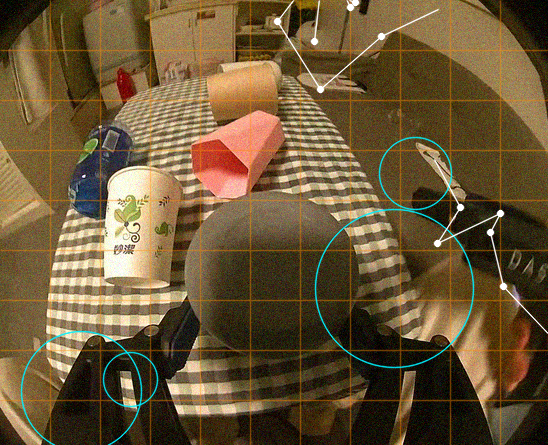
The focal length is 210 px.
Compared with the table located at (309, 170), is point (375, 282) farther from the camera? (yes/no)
no
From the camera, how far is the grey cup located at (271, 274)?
70 mm
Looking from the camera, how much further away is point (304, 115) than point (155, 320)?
174 mm
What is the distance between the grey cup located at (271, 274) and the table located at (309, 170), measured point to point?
185 mm
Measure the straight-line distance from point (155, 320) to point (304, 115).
335 mm
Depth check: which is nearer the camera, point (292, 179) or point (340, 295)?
point (340, 295)
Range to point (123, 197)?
122 mm
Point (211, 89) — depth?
225 mm
